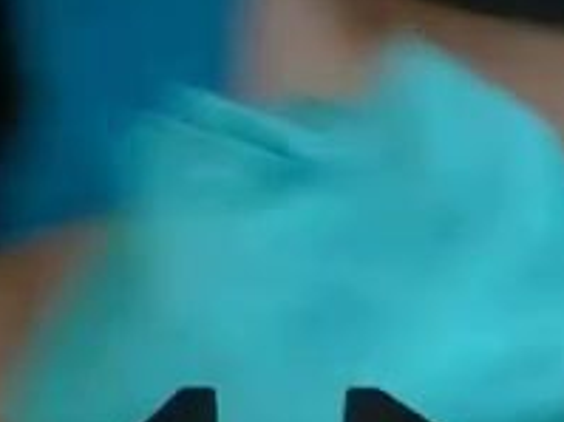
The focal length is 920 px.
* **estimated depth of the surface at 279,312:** 0.313 m
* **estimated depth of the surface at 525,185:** 0.322 m
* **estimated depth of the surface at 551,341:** 0.307 m
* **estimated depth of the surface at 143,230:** 0.334 m
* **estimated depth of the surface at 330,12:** 0.375 m
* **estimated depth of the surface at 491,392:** 0.306 m
